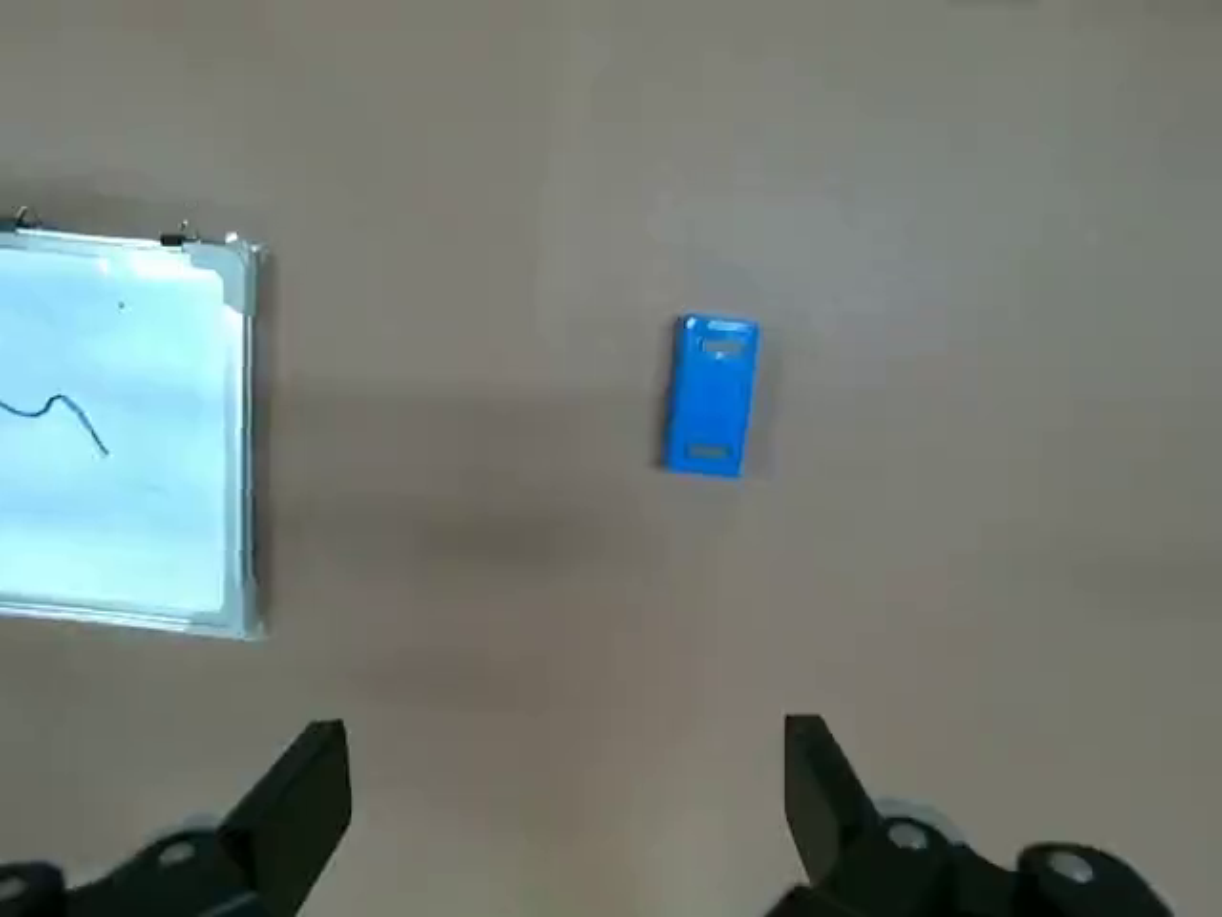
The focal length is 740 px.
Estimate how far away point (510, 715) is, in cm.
59.2
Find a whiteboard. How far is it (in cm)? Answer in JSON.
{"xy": [125, 335], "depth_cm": 53.6}
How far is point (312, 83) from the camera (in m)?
0.510
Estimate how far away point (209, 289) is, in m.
0.526
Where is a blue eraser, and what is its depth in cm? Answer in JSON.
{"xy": [715, 348], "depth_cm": 50.2}
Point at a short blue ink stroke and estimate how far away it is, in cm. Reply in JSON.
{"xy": [58, 400], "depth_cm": 54.8}
